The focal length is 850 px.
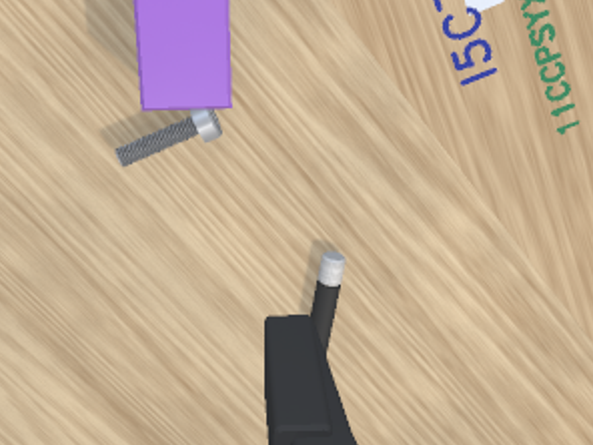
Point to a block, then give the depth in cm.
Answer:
(183, 35), 27.1 cm

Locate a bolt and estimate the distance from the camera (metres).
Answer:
(171, 137), 0.307 metres

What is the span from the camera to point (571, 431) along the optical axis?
15.32 inches

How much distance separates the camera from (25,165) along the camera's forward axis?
1.043 feet

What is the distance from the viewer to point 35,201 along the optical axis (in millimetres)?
324

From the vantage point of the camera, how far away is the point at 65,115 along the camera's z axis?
12.25 inches

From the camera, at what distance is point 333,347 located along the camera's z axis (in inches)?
14.24

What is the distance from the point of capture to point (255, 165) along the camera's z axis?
326 mm

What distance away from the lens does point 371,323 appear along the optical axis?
358 millimetres

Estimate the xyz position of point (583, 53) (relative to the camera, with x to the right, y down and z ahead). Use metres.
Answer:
(0.106, -0.063, 0.319)

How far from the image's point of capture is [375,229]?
0.341 m
